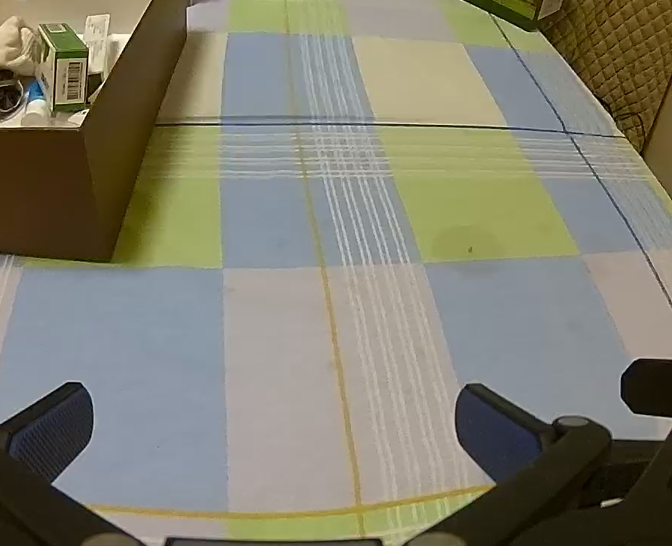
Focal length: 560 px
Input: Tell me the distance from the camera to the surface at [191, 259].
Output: about 15.1 inches
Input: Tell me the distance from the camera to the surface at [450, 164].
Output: about 19.4 inches
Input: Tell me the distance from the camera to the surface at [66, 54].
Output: about 15.4 inches
